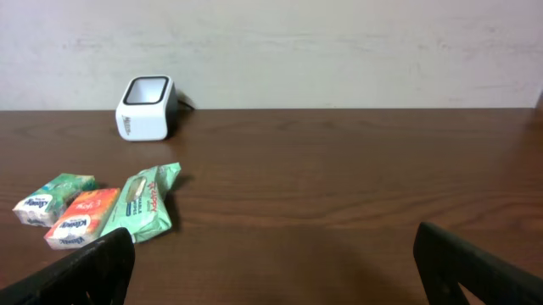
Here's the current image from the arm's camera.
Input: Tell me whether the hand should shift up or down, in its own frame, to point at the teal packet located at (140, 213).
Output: Move the gripper down.
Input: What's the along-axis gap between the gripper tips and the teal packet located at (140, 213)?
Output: 16.5 cm along the approach axis.
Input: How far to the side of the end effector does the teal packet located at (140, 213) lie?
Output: 13.8 cm left, approximately.
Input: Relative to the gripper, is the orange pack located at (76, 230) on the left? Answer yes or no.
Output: yes
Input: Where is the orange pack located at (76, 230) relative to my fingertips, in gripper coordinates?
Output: Move the gripper 19.8 cm left, 11.9 cm down and 14.8 cm forward.
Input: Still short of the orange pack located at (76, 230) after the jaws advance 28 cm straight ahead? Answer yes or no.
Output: no
